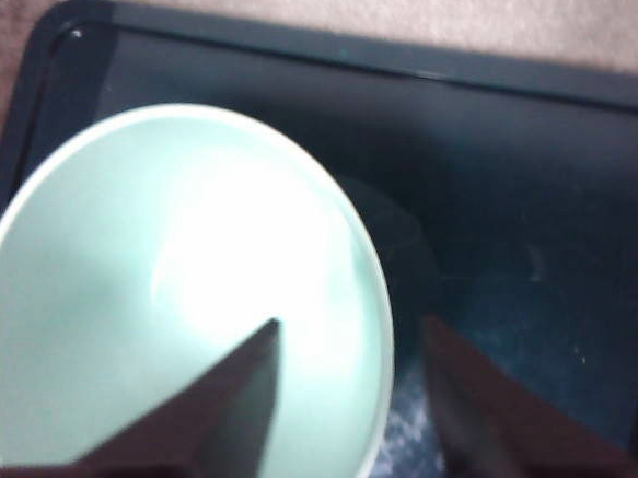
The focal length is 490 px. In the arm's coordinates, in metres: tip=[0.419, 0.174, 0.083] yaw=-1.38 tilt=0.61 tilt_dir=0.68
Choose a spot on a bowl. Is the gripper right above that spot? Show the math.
Bowl: at (154, 281)
Going straight down, the gripper lands at: (366, 329)
Offset right in the picture ≈ -0.085 m
Offset up in the picture ≈ 0.013 m
Picture right, in the arm's axes = (cos(yaw), sin(yaw)) = (cos(-1.38), sin(-1.38)) = (0.190, -0.982)
Picture up, in the arm's axes = (-sin(yaw), cos(yaw)) = (0.982, 0.190)
Move = offset right · picture right + offset up · picture up = -0.085 · (0.190, -0.982) + 0.013 · (0.982, 0.190) = (-0.003, 0.086) m
New position = tip + move = (0.419, 0.174) + (-0.003, 0.086) = (0.416, 0.260) m
Distance to move = √((-0.003)² + 0.086²) = 0.086 m
Lined up (within 0.02 m)? 0.086 ≥ 0.02, so no
